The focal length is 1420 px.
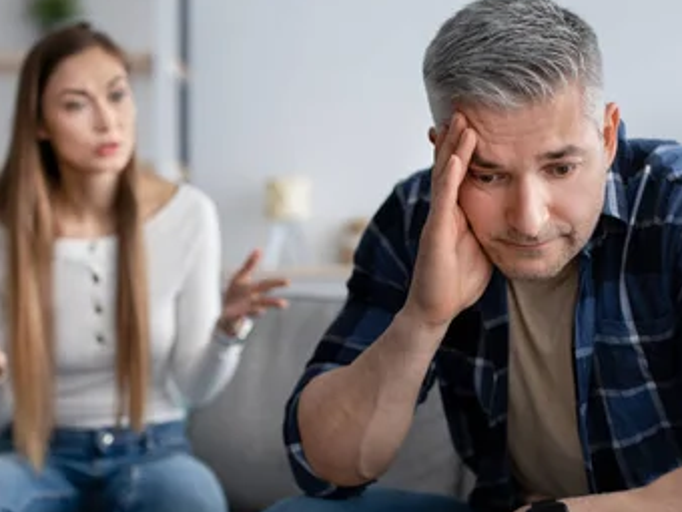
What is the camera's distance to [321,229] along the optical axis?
5160 mm

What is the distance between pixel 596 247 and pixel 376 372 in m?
0.26

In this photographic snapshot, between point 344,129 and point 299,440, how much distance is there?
3.69 metres

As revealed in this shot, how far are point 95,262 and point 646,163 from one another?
1.13 meters

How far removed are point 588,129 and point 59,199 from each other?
130cm

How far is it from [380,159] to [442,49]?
3.78m

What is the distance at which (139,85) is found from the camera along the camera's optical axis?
5.04 meters

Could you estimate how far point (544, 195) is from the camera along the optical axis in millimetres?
1338

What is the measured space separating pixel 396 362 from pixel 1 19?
4.05 metres

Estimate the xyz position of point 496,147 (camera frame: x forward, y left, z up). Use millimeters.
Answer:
(1320, -144, 100)

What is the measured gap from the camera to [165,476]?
83.3 inches

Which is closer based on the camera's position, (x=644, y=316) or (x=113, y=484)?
(x=644, y=316)

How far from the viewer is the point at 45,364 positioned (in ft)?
7.39

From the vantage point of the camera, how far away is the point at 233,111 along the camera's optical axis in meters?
5.18

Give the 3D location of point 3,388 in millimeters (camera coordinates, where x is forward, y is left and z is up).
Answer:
(2227, 528, -207)

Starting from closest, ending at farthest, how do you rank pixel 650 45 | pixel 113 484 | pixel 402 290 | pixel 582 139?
pixel 582 139 → pixel 402 290 → pixel 113 484 → pixel 650 45

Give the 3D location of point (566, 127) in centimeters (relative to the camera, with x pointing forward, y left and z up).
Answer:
(132, -21, 12)

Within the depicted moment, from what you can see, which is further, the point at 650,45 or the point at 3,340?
the point at 650,45

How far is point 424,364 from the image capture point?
4.74 feet

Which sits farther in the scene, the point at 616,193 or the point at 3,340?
the point at 3,340

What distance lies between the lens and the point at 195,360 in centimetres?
231

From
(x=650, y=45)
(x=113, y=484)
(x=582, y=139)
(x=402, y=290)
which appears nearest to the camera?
(x=582, y=139)

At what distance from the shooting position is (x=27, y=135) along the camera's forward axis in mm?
2386
